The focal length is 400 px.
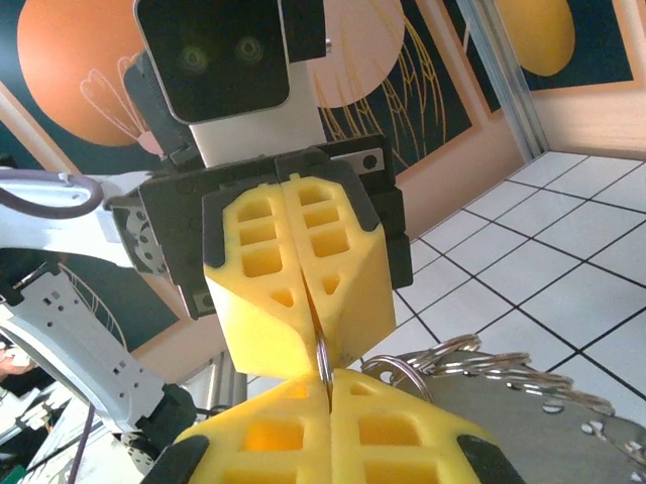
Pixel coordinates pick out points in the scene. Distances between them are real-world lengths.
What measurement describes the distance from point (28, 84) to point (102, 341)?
477mm

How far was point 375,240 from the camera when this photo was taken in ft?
0.355

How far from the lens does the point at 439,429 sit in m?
0.064

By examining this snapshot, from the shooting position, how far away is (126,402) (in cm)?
44.7

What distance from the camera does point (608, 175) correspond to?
592mm

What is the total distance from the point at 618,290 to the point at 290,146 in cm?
42.6

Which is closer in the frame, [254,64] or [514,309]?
[254,64]

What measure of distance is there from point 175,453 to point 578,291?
502 millimetres

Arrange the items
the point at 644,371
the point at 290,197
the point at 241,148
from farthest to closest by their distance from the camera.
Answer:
the point at 644,371 > the point at 241,148 > the point at 290,197

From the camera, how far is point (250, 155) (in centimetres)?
16.6

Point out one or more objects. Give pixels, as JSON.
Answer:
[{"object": "perforated metal plate", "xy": [550, 429]}]

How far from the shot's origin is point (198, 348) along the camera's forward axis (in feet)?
2.708

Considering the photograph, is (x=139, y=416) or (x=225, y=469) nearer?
(x=225, y=469)

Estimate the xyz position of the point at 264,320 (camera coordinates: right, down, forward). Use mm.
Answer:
(-14, 18, 96)

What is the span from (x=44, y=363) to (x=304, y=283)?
1.448ft

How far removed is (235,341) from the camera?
10.8 cm

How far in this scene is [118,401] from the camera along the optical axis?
0.440m

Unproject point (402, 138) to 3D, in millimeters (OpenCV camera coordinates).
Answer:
(154, -208, 771)
